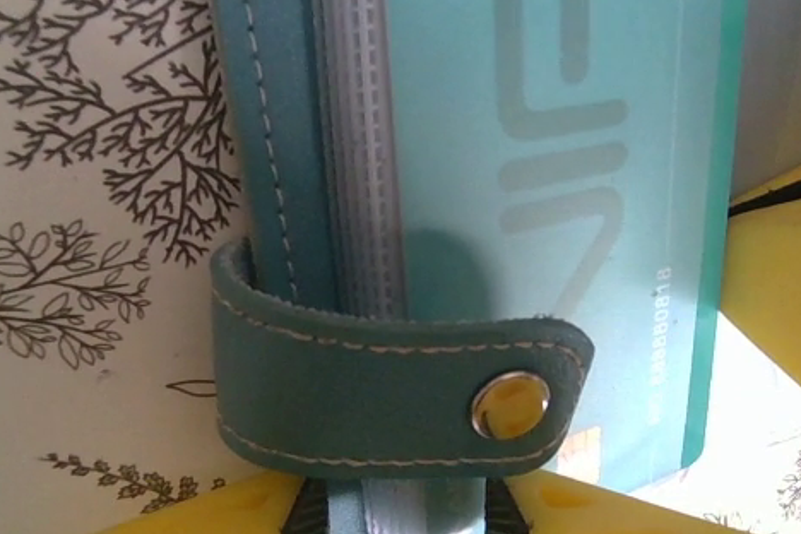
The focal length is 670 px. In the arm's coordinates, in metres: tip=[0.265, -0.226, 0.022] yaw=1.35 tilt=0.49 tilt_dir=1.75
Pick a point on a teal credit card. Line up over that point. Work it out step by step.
Teal credit card: at (563, 148)
Where the gripper would land: (410, 494)
Error right in the image ~ 0.020 m
Error up in the image ~ 0.049 m
Image right, in the arm's axes = (cos(yaw), sin(yaw)) = (cos(1.35), sin(1.35)) = (0.219, 0.976)
Image up, in the arm's axes = (-sin(yaw), cos(yaw)) = (-0.976, 0.219)
Move = error right * image right + error up * image up = 0.020 * (0.219, 0.976) + 0.049 * (-0.976, 0.219) = (-0.043, 0.030) m
Target = tip + move = (0.265, -0.226) + (-0.043, 0.030) = (0.222, -0.196) m
Length of the move = sqrt((-0.043)**2 + 0.030**2) = 0.052 m
Lined up already (within 0.02 m)? 0.052 >= 0.02, so no
